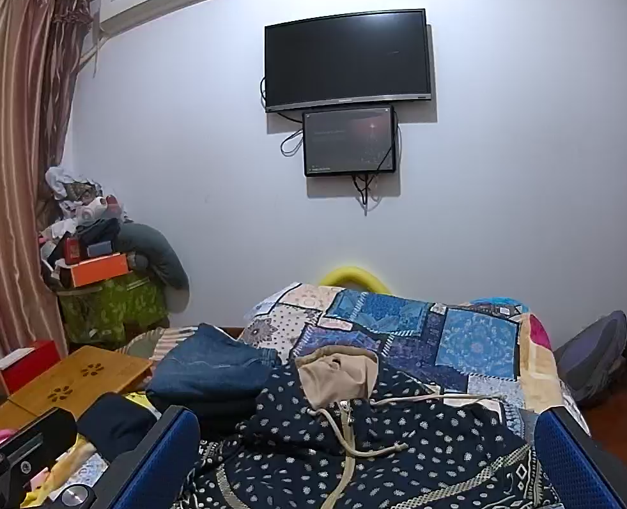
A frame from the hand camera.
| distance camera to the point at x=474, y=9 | 4.6 feet |
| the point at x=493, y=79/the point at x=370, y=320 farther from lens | the point at x=493, y=79 |
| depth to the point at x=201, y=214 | 6.3 feet |
